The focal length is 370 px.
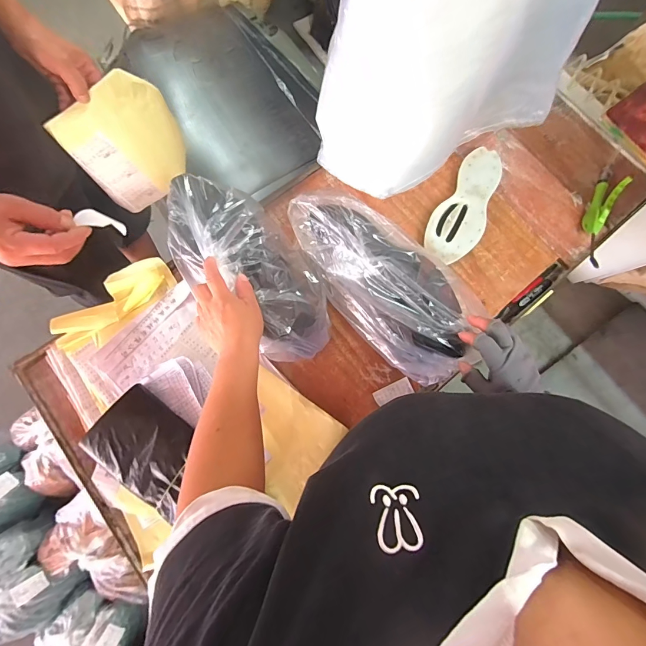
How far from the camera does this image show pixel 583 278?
1.36 metres

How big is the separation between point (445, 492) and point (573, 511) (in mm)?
70

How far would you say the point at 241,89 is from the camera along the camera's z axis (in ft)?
4.11

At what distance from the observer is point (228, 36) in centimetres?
127.4

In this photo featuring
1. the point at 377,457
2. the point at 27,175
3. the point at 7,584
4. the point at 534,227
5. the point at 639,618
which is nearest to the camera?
the point at 639,618

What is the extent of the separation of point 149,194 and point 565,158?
89.3 centimetres

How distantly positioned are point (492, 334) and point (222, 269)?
0.35m

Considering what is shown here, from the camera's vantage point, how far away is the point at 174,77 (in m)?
1.30

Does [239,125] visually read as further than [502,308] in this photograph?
Yes

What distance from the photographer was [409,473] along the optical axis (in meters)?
0.24

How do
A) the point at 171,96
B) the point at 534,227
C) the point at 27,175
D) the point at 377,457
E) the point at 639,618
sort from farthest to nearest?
the point at 171,96 → the point at 534,227 → the point at 27,175 → the point at 377,457 → the point at 639,618

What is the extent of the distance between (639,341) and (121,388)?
1.68 m

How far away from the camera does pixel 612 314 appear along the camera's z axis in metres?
1.35

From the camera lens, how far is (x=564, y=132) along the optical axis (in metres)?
0.77

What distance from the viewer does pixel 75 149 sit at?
667 millimetres

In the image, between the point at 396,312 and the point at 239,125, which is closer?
the point at 396,312

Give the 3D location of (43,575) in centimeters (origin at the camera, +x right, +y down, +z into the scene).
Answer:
(-75.4, 68.4, 111.1)

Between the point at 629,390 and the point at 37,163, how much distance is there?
185.8 cm

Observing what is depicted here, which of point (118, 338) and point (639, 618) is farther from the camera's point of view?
point (118, 338)

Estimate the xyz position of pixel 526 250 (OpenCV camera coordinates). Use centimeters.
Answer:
(41.5, -15.0, 70.3)

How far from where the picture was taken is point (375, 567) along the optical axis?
193 millimetres

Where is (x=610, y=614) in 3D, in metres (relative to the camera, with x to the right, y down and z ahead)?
(0.132, 0.131, 0.163)

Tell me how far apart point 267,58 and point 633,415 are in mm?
1784
